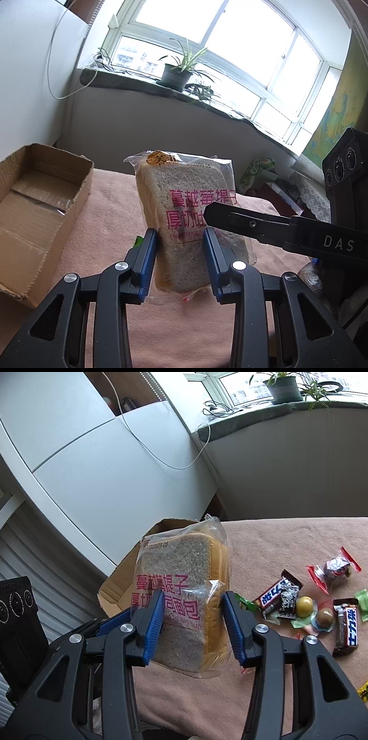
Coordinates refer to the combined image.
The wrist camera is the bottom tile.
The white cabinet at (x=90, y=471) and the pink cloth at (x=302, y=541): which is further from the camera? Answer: the white cabinet
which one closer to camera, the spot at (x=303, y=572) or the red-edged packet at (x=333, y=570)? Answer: the red-edged packet at (x=333, y=570)
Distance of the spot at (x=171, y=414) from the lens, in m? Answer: 0.552 m
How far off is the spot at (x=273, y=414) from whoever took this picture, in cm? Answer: 40.8 cm
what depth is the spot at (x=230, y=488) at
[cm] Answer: 79.5 cm
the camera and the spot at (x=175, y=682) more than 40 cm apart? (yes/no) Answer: no
